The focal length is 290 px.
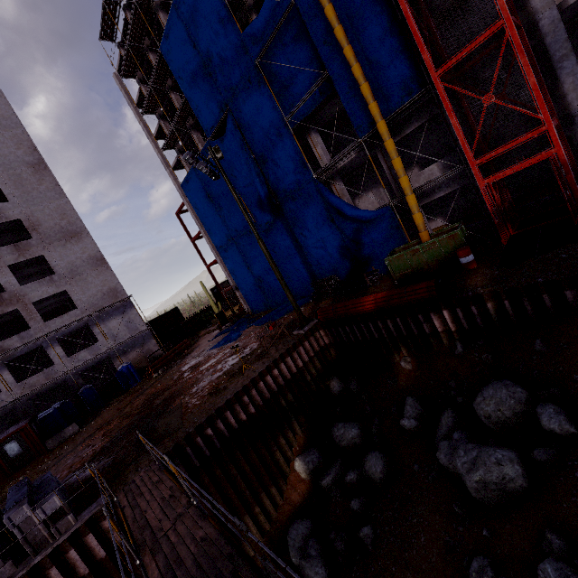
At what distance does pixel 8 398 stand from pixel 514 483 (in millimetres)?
35447

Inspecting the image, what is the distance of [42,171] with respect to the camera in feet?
99.8

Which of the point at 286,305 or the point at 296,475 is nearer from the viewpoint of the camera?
the point at 296,475

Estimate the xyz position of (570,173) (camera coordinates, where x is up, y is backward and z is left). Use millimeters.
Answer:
(4258, -10688, -10404)

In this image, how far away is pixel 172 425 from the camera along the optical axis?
42.5ft

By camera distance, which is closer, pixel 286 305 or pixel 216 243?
pixel 286 305

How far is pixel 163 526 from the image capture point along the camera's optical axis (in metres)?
6.92

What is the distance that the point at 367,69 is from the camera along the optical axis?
14.5 m

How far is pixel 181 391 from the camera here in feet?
58.5

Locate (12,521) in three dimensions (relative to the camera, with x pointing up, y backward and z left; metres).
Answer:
(-6.81, -8.47, 8.11)

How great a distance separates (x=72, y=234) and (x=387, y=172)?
105 ft

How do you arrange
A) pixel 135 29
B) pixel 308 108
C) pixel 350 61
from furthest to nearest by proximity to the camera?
pixel 135 29 > pixel 308 108 > pixel 350 61

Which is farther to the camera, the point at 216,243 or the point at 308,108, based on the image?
the point at 216,243

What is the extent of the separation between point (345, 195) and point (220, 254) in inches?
637

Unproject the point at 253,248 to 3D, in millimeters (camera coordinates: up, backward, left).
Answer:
(3800, -27328, 3373)

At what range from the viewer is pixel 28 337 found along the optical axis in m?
26.9

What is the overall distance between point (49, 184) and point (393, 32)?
3468cm

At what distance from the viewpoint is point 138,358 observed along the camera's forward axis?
31859 mm

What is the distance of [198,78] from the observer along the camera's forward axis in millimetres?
22391

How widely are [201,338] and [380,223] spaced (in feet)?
86.0

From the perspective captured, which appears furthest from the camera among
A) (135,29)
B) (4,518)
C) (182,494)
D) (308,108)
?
(135,29)

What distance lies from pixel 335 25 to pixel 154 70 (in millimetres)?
19187

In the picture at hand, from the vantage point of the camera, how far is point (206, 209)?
97.1 ft
